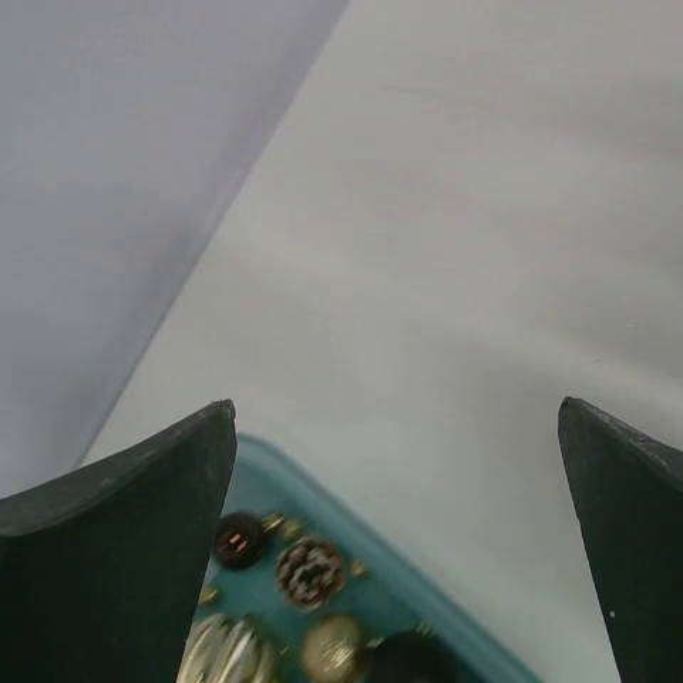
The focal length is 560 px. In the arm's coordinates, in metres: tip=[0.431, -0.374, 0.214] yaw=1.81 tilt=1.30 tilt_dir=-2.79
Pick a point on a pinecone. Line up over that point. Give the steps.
Pinecone: pixel (310, 565)
Spot straight below the gripper: (532, 498)
Error right in the image ≈ -0.124 m
Error up in the image ≈ -0.035 m
Image right, in the arm's axes = (cos(yaw), sin(yaw)) = (cos(1.81), sin(1.81)) = (-0.237, 0.972)
Image up, in the arm's axes = (-sin(yaw), cos(yaw)) = (-0.972, -0.237)
Move = error right · image right + error up · image up = -0.124 · (-0.237, 0.972) + (-0.035) · (-0.972, -0.237) = (0.063, -0.112) m
Target = tip + move = (0.431, -0.374) + (0.063, -0.112) = (0.494, -0.486) m
Length of the move = √(0.063² + (-0.112)²) = 0.129 m
Lined up before moving (within 0.02 m)? 0.129 ≥ 0.02, so no
